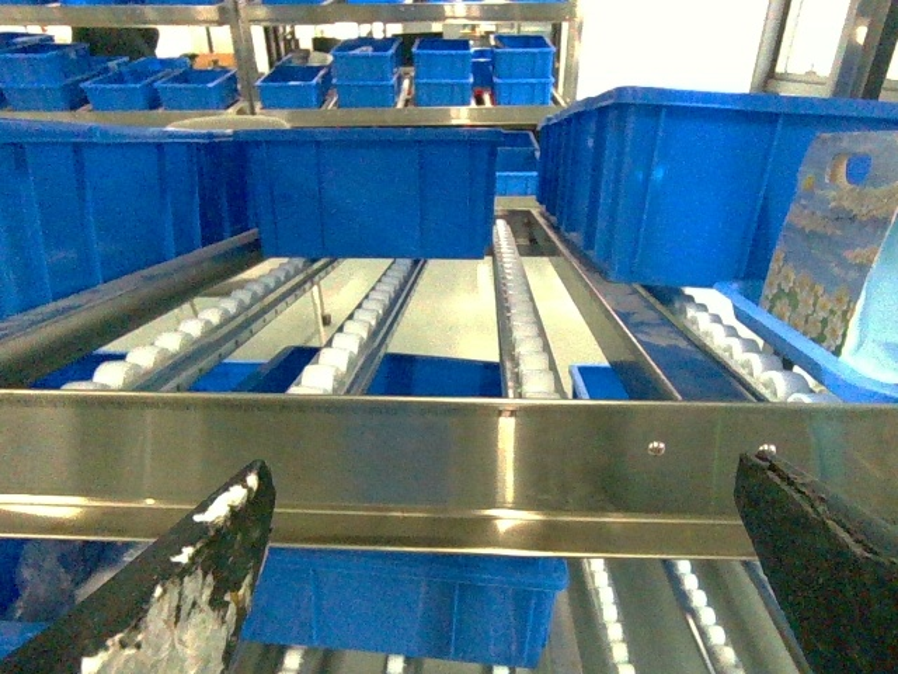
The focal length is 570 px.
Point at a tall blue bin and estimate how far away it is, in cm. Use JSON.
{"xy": [101, 204], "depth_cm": 53.6}
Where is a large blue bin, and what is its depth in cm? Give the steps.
Pixel: (334, 193)
Endpoints: (250, 193), (493, 193)
Apparent size = 493 - 250 = 243 px
Real size ≈ 32.9 cm
Depth = focal length × real size / apparent size = 570 × 32.9 / 243 = 77.2 cm
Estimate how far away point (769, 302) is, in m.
0.435
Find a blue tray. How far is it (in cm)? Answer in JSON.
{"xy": [839, 378], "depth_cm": 31.1}
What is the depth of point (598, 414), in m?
0.294
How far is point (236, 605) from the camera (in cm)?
8.6
